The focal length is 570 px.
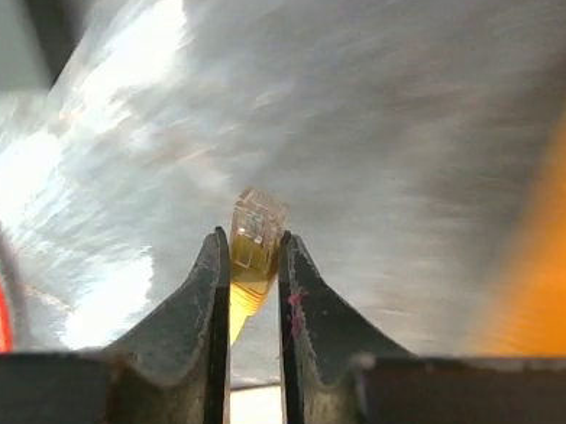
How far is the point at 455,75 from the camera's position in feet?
0.503

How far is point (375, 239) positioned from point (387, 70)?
0.211ft

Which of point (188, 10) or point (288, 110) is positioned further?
point (288, 110)

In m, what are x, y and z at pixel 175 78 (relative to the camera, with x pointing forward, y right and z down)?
(0.151, -0.029, -0.036)

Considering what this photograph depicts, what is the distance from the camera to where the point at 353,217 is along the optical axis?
0.188 meters

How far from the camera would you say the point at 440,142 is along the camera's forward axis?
16.8 cm

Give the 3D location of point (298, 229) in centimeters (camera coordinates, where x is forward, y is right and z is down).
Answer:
(19.0, 0.5, 0.5)

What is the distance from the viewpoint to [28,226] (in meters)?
0.185

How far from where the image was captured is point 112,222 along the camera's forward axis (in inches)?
7.30

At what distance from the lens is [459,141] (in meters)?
0.168

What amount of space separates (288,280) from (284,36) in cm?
6.7

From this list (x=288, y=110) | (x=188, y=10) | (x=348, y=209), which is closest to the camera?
(x=188, y=10)

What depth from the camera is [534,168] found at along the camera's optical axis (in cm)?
17.6

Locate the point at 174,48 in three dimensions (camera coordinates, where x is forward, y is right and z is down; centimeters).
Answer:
(14.4, -2.8, -4.3)

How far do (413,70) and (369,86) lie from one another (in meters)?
0.012

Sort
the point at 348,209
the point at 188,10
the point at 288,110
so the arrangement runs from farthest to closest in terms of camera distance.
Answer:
the point at 348,209 > the point at 288,110 > the point at 188,10

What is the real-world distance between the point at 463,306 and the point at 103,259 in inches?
5.30

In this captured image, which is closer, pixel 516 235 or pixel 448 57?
pixel 448 57

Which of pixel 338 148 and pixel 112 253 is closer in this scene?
pixel 338 148

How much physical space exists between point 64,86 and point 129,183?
37 millimetres

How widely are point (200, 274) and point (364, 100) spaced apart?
7.4 centimetres

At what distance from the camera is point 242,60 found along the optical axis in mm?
147

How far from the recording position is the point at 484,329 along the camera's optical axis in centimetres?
23.0
